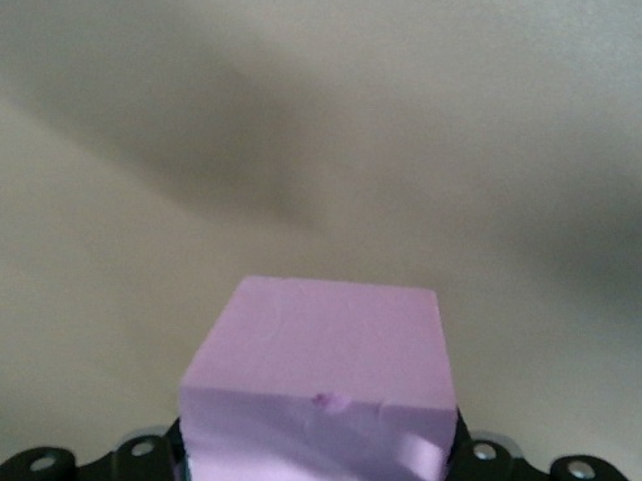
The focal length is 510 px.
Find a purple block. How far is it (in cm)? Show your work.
Location: (319, 405)
Endpoints: (181, 405), (455, 405)
Apparent span = 455 - 181 = 274 px
Actual span: about 6.1 cm
Depth = focal length * actual span / apparent span = 510 * 6.1 / 274 = 11.4 cm
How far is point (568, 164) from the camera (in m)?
0.264
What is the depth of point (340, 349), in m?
0.126
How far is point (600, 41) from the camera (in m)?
0.233
